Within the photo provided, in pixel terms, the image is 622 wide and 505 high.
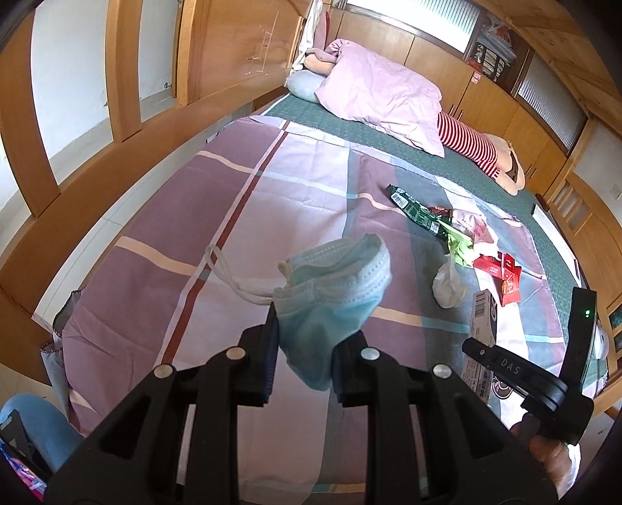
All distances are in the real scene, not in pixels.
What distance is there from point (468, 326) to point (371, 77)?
31.31 inches

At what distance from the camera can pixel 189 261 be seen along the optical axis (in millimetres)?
242

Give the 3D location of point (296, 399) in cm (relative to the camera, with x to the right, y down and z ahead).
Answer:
(-0.3, 13.2, 18.1)

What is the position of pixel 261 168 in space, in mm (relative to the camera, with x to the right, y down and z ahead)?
(-65, -137, 382)

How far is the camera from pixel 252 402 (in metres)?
0.06

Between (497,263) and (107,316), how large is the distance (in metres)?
0.57

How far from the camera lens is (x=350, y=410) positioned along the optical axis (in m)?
0.18

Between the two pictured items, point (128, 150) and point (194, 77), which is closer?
point (128, 150)

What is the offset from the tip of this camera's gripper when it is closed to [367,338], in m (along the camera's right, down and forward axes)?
(0.071, 0.059, 0.105)

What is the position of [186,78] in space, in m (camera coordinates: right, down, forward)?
(-0.174, -0.262, 0.265)

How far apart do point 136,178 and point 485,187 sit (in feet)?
3.37

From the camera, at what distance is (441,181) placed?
548mm

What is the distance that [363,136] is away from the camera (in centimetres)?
60.4

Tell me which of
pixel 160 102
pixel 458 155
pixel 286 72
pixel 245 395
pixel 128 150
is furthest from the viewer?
pixel 160 102

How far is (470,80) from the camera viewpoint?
2.625ft

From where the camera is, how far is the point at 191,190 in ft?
0.99

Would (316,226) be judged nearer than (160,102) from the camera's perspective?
Yes

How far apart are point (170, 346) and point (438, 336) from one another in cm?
30.2

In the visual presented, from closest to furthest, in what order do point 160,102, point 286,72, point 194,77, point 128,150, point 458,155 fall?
point 128,150
point 194,77
point 286,72
point 458,155
point 160,102

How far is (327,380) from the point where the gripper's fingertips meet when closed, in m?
0.05

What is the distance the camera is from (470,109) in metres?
0.92

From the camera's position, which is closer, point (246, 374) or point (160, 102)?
point (246, 374)

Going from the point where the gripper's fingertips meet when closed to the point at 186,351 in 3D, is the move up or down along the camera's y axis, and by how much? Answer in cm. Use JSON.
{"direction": "down", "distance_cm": 5.6}

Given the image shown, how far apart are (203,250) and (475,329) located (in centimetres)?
32.0

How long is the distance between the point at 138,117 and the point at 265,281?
0.26 m

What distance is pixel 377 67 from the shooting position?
66.1cm

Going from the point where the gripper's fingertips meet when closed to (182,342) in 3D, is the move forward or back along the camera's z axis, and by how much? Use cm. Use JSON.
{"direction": "forward", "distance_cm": 5.7}
